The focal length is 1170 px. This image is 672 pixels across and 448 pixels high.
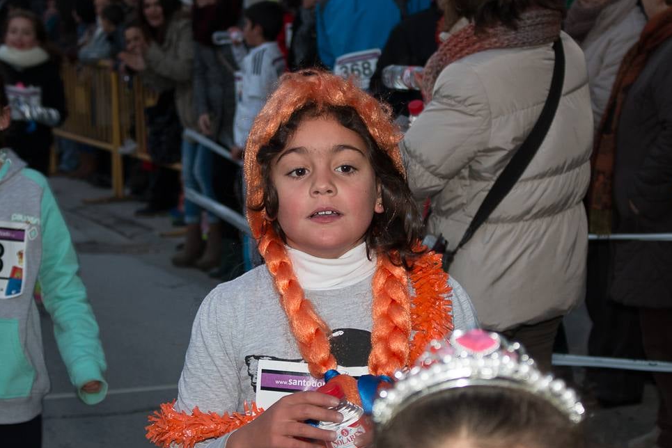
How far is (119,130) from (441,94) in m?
8.62

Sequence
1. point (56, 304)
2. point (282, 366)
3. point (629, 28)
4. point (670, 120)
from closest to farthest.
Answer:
point (282, 366)
point (56, 304)
point (670, 120)
point (629, 28)

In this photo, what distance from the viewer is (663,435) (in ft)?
16.6

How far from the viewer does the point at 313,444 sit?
201cm

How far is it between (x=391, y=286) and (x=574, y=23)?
4157 mm

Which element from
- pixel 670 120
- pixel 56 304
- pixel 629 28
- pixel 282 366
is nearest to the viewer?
pixel 282 366

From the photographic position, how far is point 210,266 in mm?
8922

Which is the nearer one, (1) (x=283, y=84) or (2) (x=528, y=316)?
(1) (x=283, y=84)

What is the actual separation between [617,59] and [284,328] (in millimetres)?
3836

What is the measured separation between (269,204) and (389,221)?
26 cm

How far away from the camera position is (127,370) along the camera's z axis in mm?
6614

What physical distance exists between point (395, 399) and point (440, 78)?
8.36 ft

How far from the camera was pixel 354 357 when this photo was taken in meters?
2.35

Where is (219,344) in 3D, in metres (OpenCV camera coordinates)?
(-0.24, 0.25, 2.37)

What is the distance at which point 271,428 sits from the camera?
2.00m

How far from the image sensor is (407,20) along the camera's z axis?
5.62m

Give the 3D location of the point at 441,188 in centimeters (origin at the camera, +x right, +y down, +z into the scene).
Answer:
(36, -12, 393)

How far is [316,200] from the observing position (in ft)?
7.73

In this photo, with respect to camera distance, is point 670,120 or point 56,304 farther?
point 670,120

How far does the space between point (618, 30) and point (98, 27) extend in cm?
795

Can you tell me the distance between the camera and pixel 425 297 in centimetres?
244

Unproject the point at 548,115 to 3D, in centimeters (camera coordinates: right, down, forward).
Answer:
(72, -37, 395)
